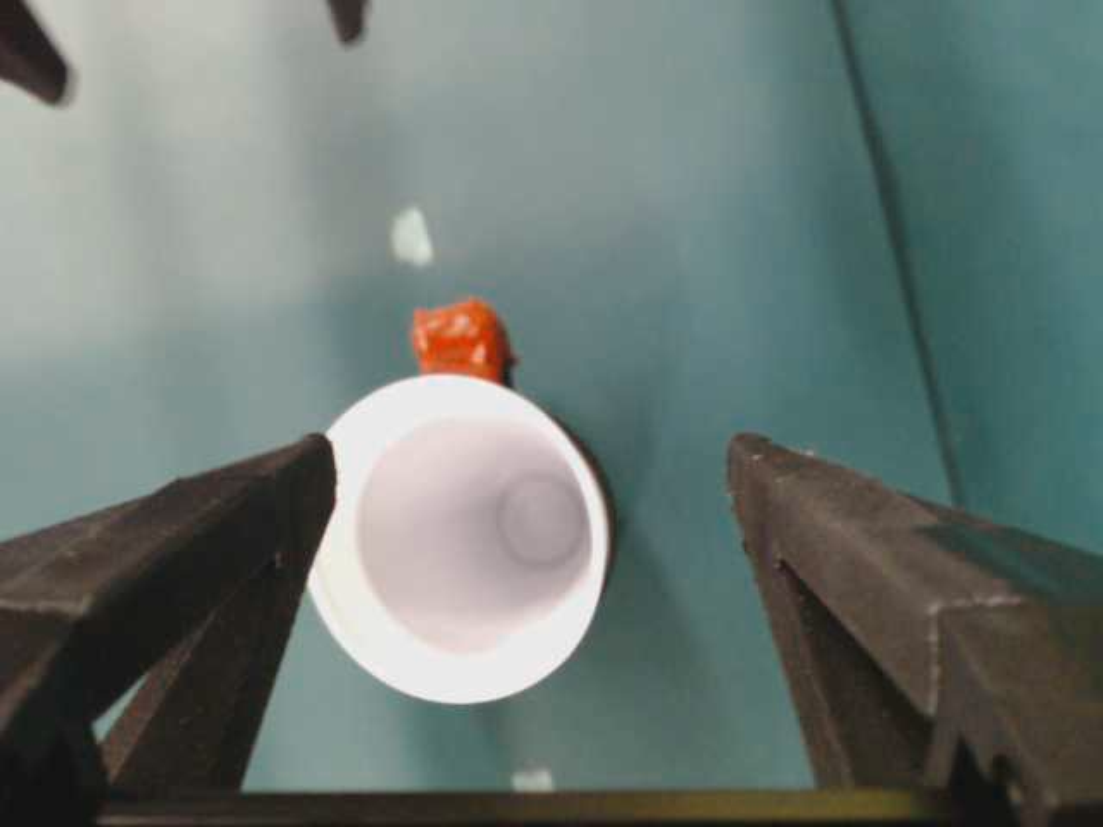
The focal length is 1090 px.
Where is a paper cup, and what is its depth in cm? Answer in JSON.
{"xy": [457, 578], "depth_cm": 32.0}
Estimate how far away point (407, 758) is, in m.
0.351
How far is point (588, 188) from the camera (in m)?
0.350
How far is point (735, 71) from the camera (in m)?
0.347
